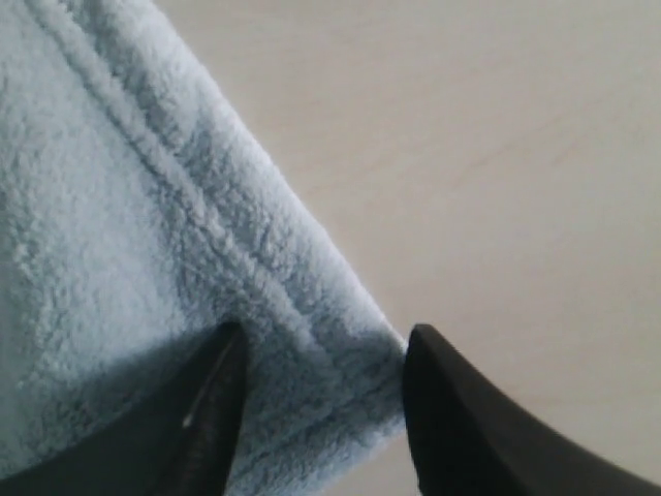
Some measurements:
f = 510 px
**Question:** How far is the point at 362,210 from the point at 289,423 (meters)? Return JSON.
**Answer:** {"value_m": 0.054}

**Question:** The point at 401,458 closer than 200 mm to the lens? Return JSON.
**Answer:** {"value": true}

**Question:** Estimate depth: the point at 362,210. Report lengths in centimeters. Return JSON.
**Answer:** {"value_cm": 11.6}

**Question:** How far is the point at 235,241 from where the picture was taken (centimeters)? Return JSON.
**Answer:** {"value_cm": 11.1}

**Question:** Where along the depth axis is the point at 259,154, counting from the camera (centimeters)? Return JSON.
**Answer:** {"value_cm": 11.0}

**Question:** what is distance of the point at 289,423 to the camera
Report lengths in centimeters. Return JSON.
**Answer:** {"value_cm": 12.3}

